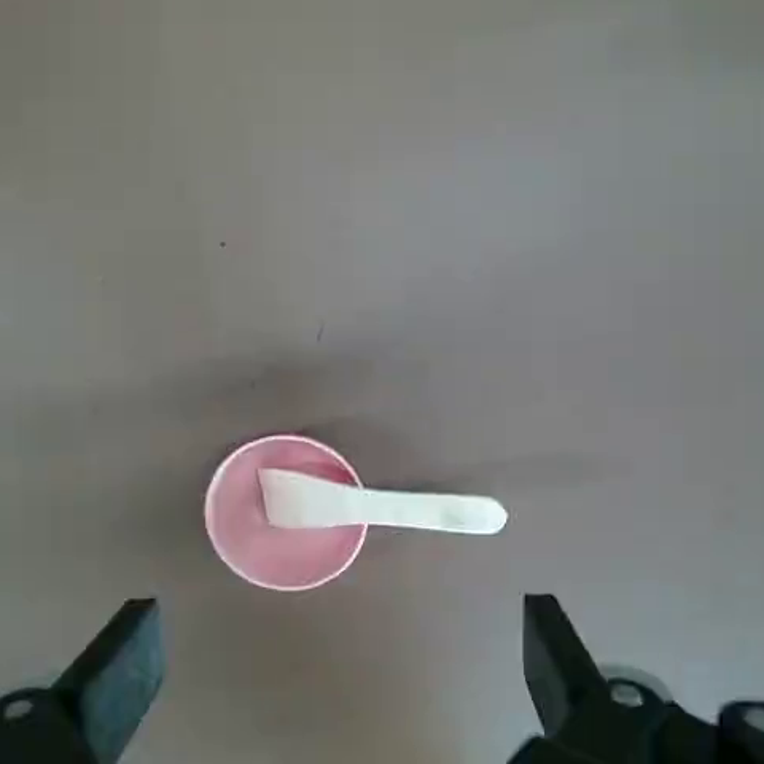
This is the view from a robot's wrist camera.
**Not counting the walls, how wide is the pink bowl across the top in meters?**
0.107 m

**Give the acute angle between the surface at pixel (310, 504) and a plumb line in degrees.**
56 deg

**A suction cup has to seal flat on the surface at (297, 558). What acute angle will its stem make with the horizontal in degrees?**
32 deg

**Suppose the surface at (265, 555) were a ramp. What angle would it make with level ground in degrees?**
62 deg

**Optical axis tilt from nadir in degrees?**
9 deg

